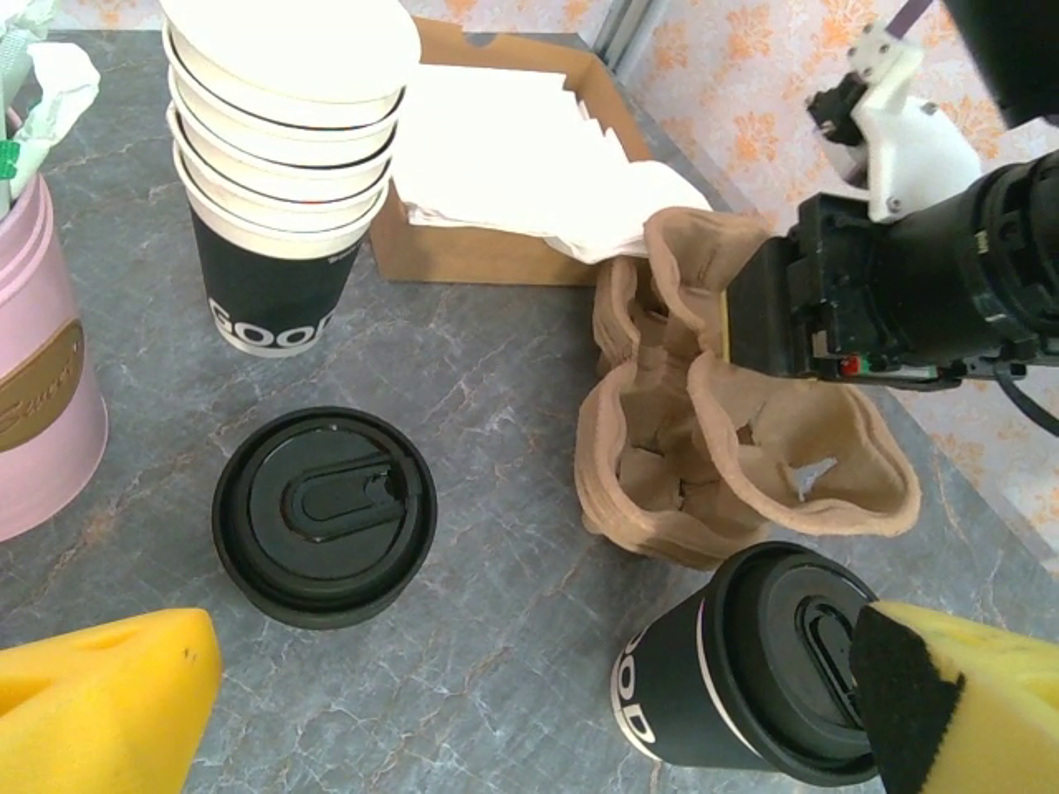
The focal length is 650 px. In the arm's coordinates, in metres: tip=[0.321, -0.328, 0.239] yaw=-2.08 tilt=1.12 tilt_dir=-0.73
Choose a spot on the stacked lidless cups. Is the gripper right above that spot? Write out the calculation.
Stacked lidless cups: at (290, 151)
Going straight down, the gripper lands at: (313, 780)
Offset right in the picture ≈ -0.062 m
Offset up in the picture ≈ 0.182 m
Picture right, in the arm's axes = (cos(yaw), sin(yaw)) = (cos(-2.08), sin(-2.08)) = (-0.487, -0.873)
Picture up, in the arm's axes = (-sin(yaw), cos(yaw)) = (0.873, -0.487)
Move = offset right · picture right + offset up · picture up = -0.062 · (-0.487, -0.873) + 0.182 · (0.873, -0.487) = (0.189, -0.035) m
New position = tip + move = (0.321, -0.328) + (0.189, -0.035) = (0.510, -0.363) m
Length of the move = √(0.189² + (-0.035)²) = 0.192 m
Lined up (within 0.02 m)? 0.192 ≥ 0.02, so no
